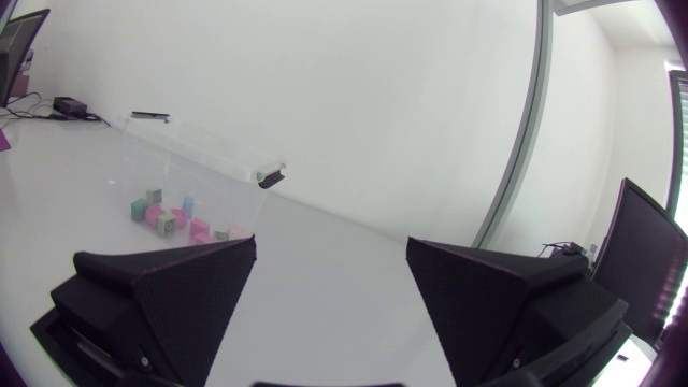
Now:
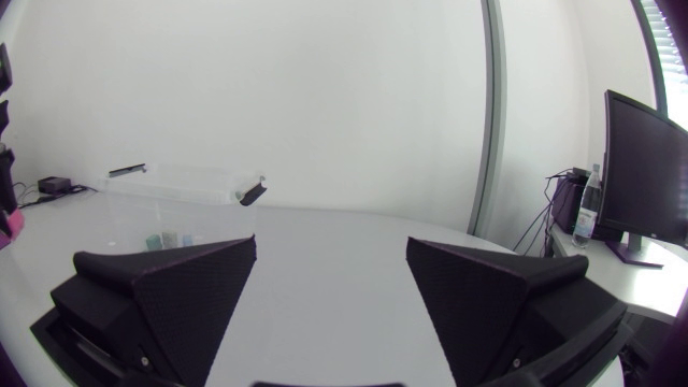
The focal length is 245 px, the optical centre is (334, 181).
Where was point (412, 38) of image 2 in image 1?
[458, 71]
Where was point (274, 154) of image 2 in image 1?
[294, 143]
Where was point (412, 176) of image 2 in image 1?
[419, 204]
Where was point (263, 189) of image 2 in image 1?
[281, 177]
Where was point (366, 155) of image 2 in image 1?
[382, 170]
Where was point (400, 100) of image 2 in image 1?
[430, 127]
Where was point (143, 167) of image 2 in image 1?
[167, 117]
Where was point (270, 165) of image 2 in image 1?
[287, 152]
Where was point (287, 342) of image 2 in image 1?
[261, 332]
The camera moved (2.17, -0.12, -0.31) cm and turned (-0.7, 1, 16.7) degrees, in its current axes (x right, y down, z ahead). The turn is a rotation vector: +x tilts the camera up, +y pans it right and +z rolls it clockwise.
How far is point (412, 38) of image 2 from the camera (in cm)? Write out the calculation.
In image 1: (458, 71)
Lens distortion: too large to triangulate
Estimated depth ≈ 73.6 cm
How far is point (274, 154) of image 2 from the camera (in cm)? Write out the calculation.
In image 1: (294, 143)
Lens distortion: small
With the camera's turn undone = (294, 143) rotated by (0.7, -1, -16.7) degrees = (280, 154)
Shift in x = 280 − 274 = 6 px, too small to triangulate
Estimated depth ≈ 77.0 cm
